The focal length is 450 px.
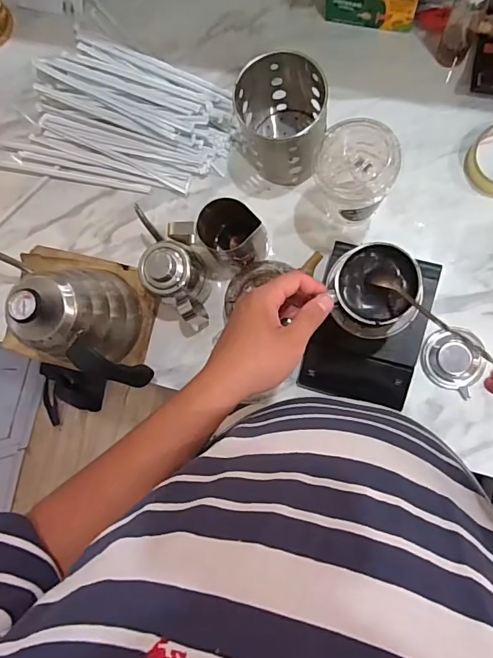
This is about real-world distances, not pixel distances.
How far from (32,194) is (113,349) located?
27.0cm

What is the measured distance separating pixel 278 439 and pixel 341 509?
3.33 inches

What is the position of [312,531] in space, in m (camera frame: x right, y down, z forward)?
(0.035, 0.108, 0.241)

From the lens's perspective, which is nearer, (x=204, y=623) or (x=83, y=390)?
(x=204, y=623)

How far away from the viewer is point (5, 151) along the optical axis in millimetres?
668

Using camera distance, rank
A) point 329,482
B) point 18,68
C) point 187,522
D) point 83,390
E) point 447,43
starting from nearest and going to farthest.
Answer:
point 187,522
point 329,482
point 447,43
point 18,68
point 83,390

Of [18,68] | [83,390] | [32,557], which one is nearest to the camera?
[32,557]

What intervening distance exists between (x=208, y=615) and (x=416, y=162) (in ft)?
1.84

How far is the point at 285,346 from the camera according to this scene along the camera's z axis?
380mm

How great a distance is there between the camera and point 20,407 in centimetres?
141.4

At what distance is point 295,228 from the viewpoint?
595 millimetres

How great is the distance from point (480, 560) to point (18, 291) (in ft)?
1.56

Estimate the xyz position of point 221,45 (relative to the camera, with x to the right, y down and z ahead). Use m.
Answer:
(-0.034, -0.393, 0.633)

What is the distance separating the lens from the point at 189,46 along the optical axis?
0.64 meters

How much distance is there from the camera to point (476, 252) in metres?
0.56

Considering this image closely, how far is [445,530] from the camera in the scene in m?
0.26

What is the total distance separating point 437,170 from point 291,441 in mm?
430

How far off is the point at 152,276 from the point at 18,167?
0.32 meters

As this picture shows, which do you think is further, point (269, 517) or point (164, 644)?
point (269, 517)

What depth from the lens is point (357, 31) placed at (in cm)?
61.4

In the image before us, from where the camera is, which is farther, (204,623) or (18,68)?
(18,68)

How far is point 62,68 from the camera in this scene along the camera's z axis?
0.65 meters

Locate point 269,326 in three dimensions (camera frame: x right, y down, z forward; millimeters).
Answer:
(20, -2, 384)
